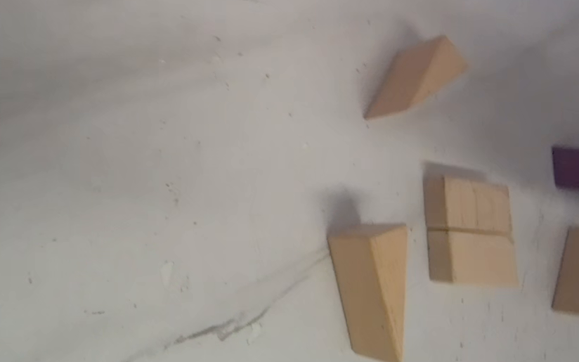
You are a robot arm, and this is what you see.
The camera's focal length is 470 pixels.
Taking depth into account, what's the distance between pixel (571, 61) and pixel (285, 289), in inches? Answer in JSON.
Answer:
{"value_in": 13.1}
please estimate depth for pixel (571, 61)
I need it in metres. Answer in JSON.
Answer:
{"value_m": 0.472}
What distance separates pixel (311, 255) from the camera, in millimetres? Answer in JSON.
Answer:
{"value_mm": 279}
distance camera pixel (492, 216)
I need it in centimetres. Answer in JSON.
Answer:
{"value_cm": 35.5}
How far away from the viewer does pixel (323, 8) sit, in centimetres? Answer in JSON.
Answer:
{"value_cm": 30.4}
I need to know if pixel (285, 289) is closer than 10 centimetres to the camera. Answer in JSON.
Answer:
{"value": false}
